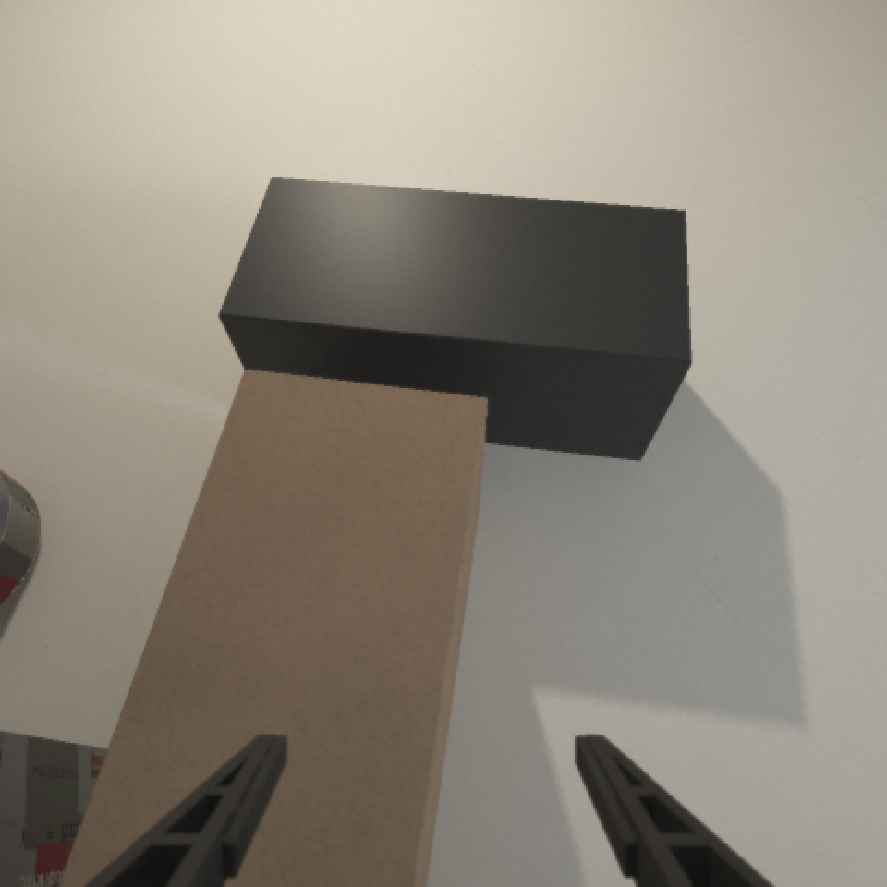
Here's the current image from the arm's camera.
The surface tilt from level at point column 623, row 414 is 90 degrees.
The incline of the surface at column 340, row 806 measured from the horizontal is 0 degrees.
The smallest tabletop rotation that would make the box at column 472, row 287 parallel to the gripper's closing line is 8 degrees.
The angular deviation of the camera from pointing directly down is 29 degrees.
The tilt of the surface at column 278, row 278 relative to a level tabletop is 0 degrees.
